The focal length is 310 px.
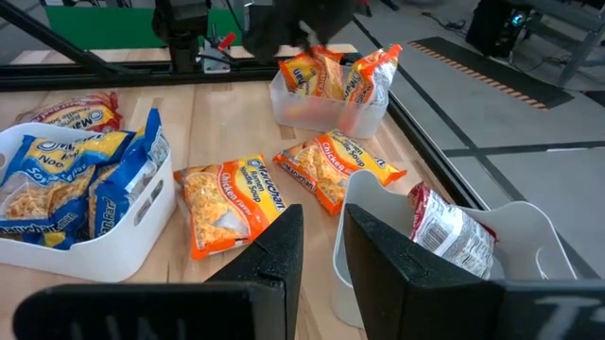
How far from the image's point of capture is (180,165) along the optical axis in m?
0.432

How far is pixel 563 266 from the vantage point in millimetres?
258

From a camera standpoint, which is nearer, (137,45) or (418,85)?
(137,45)

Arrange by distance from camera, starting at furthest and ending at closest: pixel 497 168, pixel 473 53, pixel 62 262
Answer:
pixel 473 53
pixel 497 168
pixel 62 262

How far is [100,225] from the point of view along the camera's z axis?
25.9 cm

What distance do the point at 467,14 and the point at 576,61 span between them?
1828mm

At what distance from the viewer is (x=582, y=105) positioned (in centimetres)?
238.4

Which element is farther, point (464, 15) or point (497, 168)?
point (464, 15)

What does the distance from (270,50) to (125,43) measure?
4.308 ft

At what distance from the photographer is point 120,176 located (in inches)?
9.87

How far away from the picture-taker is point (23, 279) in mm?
300

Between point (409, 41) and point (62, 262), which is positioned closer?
point (62, 262)

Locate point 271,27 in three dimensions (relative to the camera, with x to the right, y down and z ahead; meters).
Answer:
(-0.037, -0.179, 0.388)

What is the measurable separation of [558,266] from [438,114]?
82.38 inches

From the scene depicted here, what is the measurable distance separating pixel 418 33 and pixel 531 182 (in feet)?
7.565

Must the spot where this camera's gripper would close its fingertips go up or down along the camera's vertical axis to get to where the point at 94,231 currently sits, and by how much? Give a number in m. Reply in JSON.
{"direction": "down", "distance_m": 0.035}

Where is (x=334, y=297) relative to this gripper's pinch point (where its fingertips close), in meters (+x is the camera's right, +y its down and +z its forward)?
(0.020, 0.101, 0.181)

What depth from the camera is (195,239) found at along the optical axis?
0.310 metres

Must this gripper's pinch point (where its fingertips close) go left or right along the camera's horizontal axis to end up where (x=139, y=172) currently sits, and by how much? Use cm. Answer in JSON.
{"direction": "left", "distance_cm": 15.2}

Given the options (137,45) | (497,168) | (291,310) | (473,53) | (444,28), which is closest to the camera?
(291,310)

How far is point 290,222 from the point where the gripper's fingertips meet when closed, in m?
0.025

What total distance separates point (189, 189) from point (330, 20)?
249 mm

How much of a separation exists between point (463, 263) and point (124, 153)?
340 millimetres

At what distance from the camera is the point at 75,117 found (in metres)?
0.439

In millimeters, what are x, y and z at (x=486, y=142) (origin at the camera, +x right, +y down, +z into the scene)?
(1177, -177, 1953)

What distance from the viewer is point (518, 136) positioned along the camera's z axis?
79.54 inches

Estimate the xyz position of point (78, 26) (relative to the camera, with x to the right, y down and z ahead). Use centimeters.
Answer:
(-98.3, -63.2, 134.9)
